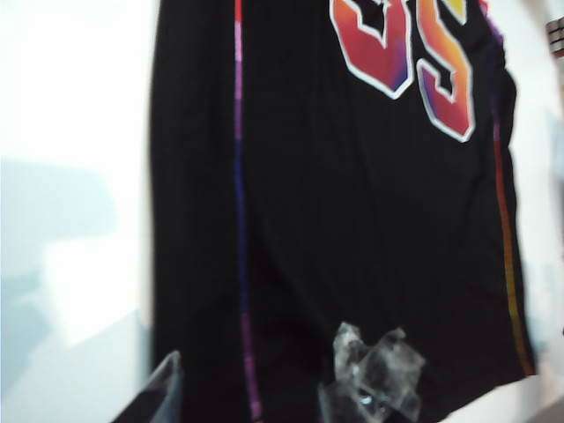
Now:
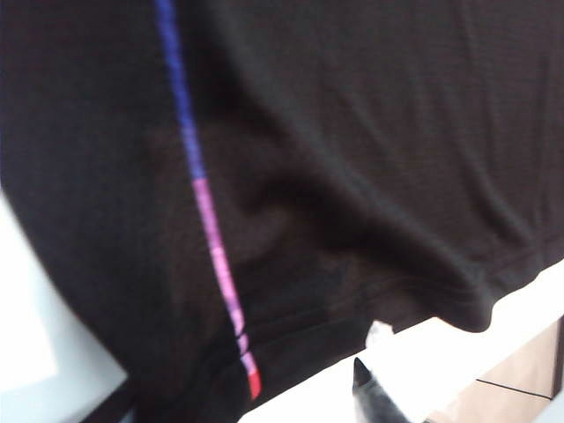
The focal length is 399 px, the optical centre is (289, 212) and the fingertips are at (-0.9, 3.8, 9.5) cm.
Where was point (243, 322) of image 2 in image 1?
[259, 411]
